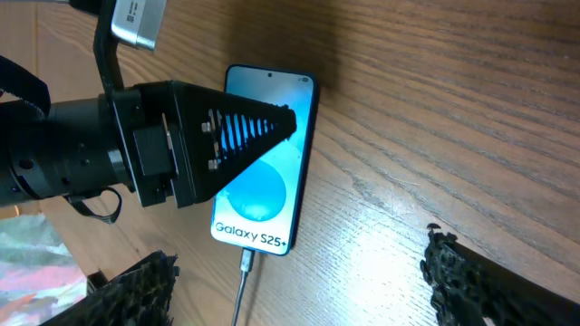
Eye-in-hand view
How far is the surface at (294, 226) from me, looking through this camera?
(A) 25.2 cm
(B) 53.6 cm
A

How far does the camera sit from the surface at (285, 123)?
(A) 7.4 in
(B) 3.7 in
A

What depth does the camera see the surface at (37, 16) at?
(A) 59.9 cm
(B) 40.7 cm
A

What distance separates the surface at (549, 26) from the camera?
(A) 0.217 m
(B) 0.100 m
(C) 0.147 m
C

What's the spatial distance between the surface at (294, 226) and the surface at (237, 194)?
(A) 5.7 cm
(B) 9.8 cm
A

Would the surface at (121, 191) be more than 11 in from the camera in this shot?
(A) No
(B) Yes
B

